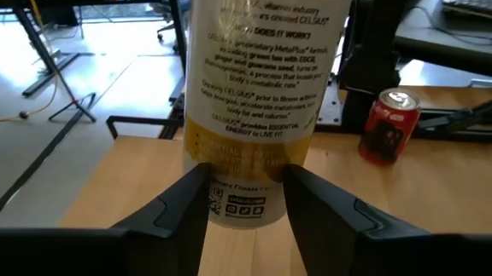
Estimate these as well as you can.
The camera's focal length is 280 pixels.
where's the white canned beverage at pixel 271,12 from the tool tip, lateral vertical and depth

0.2 inches to the right, 2.3 inches up and 0.4 inches back.

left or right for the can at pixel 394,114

Right.

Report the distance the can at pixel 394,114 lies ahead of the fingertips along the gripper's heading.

Approx. 11.1 inches.

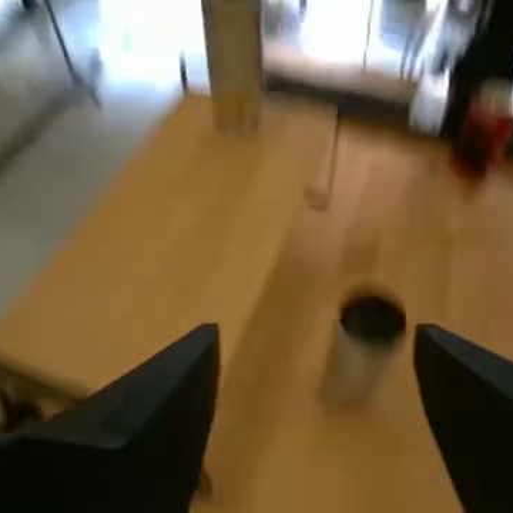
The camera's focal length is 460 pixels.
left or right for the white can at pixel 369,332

Right.

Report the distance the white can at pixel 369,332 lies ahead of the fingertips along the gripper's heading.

Approx. 8.9 inches.

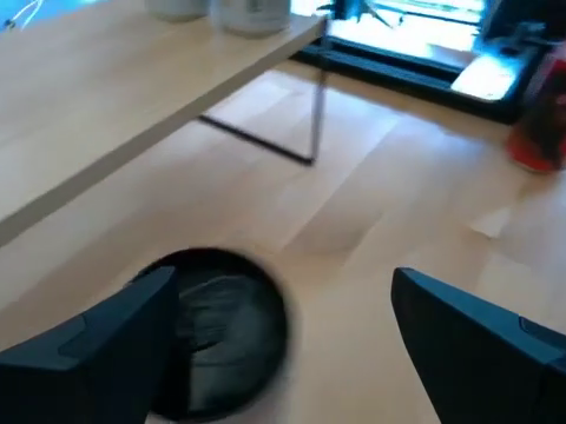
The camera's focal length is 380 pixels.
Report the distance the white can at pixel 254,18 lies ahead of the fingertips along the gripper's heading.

Approx. 7.7 inches.

